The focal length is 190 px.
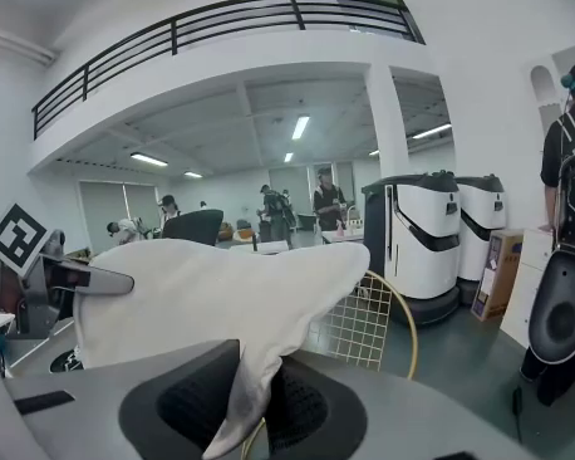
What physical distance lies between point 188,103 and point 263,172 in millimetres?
3466

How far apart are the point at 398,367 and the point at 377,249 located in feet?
3.075

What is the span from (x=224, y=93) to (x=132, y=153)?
2330 mm

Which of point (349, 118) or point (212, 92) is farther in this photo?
point (349, 118)

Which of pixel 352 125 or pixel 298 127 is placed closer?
pixel 298 127

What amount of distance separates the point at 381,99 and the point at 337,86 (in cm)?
123.8

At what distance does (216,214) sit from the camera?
34.60 inches

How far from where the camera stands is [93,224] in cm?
313.0

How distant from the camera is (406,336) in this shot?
46.14 inches

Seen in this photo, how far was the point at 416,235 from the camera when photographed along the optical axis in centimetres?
125.3

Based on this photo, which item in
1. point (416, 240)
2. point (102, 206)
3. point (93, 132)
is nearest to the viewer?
point (416, 240)

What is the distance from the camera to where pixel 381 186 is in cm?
151.1

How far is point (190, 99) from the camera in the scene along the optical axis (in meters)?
2.374

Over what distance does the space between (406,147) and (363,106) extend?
189.3 cm

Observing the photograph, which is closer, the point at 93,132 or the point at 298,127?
the point at 93,132

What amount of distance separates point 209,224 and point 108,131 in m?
3.203

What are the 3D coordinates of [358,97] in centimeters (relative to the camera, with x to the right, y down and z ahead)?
(135.5, -239.5, 316.9)

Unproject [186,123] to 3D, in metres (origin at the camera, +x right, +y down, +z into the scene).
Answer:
(-1.797, -2.074, 3.063)

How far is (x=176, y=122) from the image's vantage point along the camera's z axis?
2.891 meters

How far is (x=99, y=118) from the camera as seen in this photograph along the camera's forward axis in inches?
62.73

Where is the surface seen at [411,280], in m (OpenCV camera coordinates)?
(0.912, 0.341, 1.284)

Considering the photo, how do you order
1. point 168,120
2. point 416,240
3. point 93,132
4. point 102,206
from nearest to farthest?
point 416,240
point 93,132
point 168,120
point 102,206

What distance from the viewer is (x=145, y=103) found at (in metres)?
1.704
